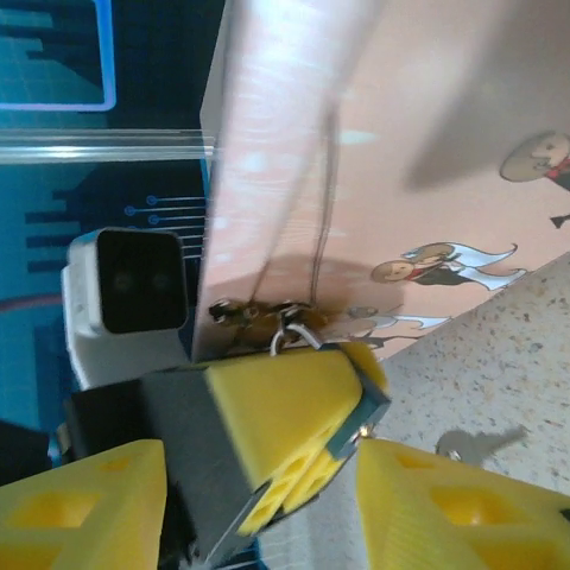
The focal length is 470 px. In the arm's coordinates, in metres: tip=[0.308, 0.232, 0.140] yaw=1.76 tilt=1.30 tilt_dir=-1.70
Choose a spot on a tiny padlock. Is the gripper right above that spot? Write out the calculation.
Tiny padlock: at (284, 328)
Where the gripper would land: right of the image
Gap right in the image ~ -0.052 m
Gap up in the image ~ 0.014 m
Image right, in the arm's axes = (cos(yaw), sin(yaw)) = (cos(1.76), sin(1.76)) = (-0.188, 0.982)
Image up, in the arm's axes = (-sin(yaw), cos(yaw)) = (-0.982, -0.188)
Move = gap right * image right + gap up * image up = -0.052 * (-0.188, 0.982) + 0.014 * (-0.982, -0.188) = (-0.004, -0.054) m
New position = tip + move = (0.308, 0.232) + (-0.004, -0.054) = (0.304, 0.178) m
Length of the move = sqrt((-0.004)**2 + (-0.054)**2) = 0.054 m
Lined up (within 0.02 m)? 0.054 >= 0.02, so no
